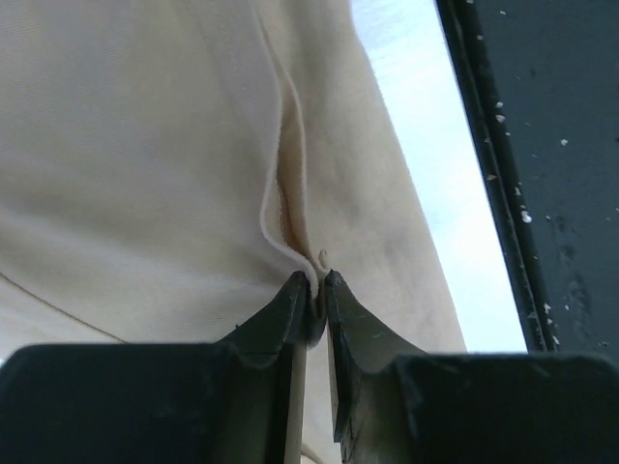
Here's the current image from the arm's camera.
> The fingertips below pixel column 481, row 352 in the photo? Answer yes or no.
No.
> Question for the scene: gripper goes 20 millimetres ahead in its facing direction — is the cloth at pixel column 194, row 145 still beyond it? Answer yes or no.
yes
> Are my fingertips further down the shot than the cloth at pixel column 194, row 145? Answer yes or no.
Yes.
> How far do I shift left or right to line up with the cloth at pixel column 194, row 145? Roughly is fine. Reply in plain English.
The side offset from the fingertips to the cloth at pixel column 194, row 145 works out to 2 inches to the left.
